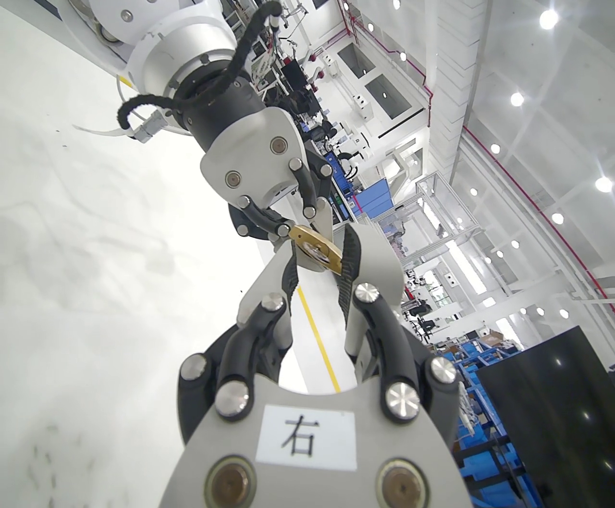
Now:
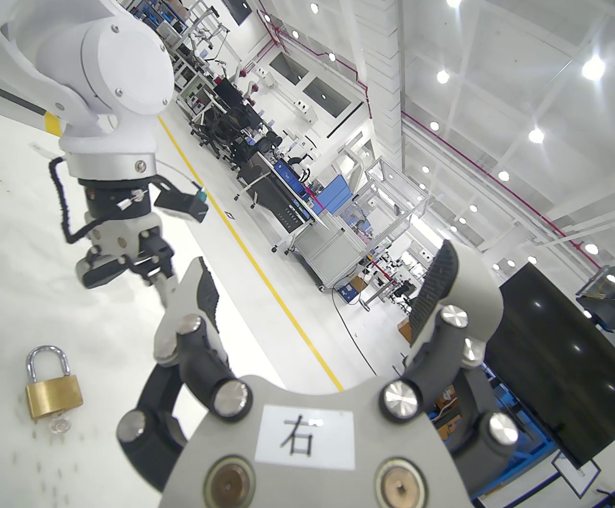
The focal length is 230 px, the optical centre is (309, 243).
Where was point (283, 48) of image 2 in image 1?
[355, 39]
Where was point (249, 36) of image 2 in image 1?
[324, 21]
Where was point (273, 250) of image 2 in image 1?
hidden
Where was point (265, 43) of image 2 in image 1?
[338, 30]
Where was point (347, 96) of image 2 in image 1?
[408, 99]
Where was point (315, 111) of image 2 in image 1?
[372, 108]
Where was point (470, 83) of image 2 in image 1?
[546, 112]
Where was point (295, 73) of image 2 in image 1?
[361, 66]
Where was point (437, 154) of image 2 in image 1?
[491, 179]
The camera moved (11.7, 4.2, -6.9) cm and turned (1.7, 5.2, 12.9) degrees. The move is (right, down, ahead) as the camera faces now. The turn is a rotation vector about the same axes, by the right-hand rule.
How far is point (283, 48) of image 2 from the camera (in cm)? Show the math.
Match in image 1: (355, 39)
Lens distortion: too large to triangulate
Depth by eye ≈ 648.8 cm
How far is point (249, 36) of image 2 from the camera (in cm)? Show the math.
Match in image 1: (324, 21)
Lens distortion: too large to triangulate
Depth by eye ≈ 617.4 cm
